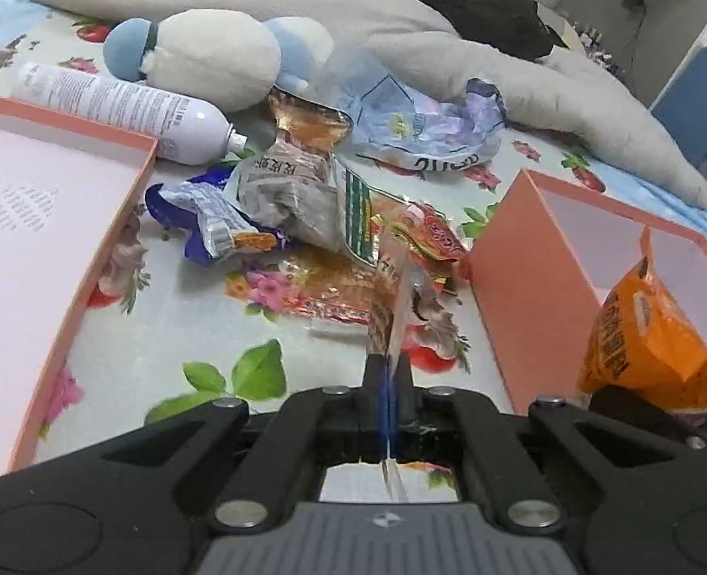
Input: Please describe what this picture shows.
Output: A black gripper holds a thin, partly transparent wrapper above a floral-patterned surface scattered with crumpled packaging, with pink open containers on either side and a plush item and a white spray can behind.
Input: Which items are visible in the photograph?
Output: Gripper, crumpled wrappers, pink containers, white can, plush item, floral covering, pale fabric
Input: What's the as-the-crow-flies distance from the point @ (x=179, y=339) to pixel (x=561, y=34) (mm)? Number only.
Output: 1657
